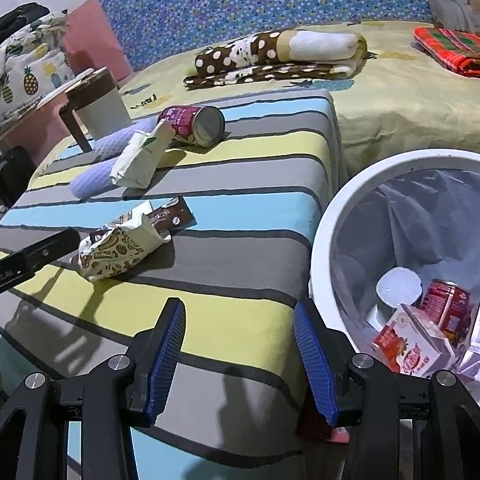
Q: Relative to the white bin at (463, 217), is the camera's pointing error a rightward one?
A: No.
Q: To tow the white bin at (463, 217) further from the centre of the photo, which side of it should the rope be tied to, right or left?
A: Right.
